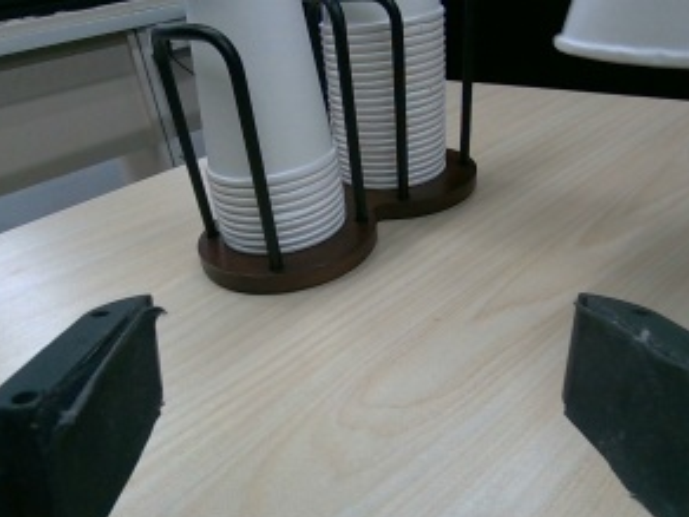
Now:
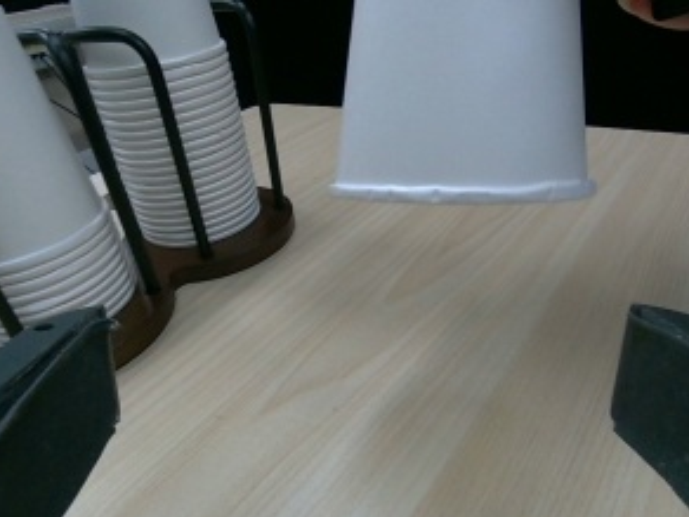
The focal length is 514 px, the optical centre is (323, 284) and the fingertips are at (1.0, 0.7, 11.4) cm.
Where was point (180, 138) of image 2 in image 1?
[404, 88]
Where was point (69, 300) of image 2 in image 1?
[301, 217]
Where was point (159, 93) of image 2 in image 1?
[396, 46]
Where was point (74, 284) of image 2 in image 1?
[310, 203]
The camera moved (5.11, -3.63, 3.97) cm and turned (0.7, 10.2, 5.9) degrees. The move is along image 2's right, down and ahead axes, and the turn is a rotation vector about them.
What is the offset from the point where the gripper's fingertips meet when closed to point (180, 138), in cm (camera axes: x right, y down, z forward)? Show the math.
Same point in image 1: (404, 88)
Lens distortion: small
Without the rotation = (404, 88) rotated by (-0.7, -10.2, -5.9) degrees = (292, 94)
Disparity in x = 292 - 180 = 112 px
Pixels from centre = 292 - 323 = -31 px
Depth = (focal length × move right - pixels from centre × move ahead) / disparity = (514 × 5.11 - (-31) × 3.97) / 112 = (2626.54 - (-123.07)) / 112 = 2749.61 / 112 = 24.6 cm
Right of the camera = (x - centre x) × depth / focal length = (180 - 323) × 24.6 / 514 = -6.8 cm
Down from the camera = (y - centre y) × depth / focal length = (138 - 284) × 24.6 / 514 = -7.0 cm
From the fingertips = (right, down, depth) - fingertips = (-6.8, -7.0, 24.6) - (1.0, 0.7, 11.4) = (-7.8, -7.7, 13.2) cm
If I closed now, would that point be between the fingertips? no
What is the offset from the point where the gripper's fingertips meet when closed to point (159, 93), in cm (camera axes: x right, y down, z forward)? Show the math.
Same point in image 1: (396, 46)
Lens distortion: small
Without the rotation = (396, 46) rotated by (-0.7, -10.2, -5.9) degrees = (280, 53)
Disparity in x = 280 - 159 = 121 px
Pixels from centre = 280 - 323 = -43 px
Depth = (focal length × move right - pixels from centre × move ahead) / disparity = (514 × 5.11 - (-43) × 3.97) / 121 = (2626.54 - (-170.71)) / 121 = 2797.25 / 121 = 23.1 cm
Right of the camera = (x - centre x) × depth / focal length = (159 - 323) × 23.1 / 514 = -7.4 cm
Down from the camera = (y - centre y) × depth / focal length = (93 - 284) × 23.1 / 514 = -8.6 cm
From the fingertips = (right, down, depth) - fingertips = (-7.4, -8.6, 23.1) - (1.0, 0.7, 11.4) = (-8.4, -9.3, 11.7) cm
If I closed now, would that point be between the fingertips? no
